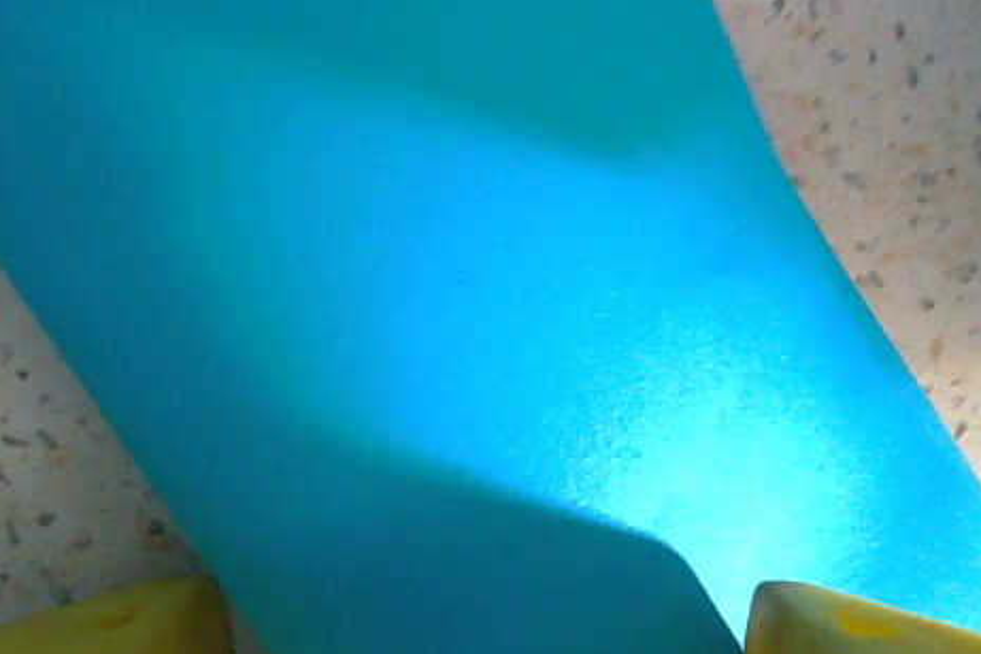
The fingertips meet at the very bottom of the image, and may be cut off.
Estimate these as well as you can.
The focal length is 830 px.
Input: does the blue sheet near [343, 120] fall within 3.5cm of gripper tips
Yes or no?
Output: no
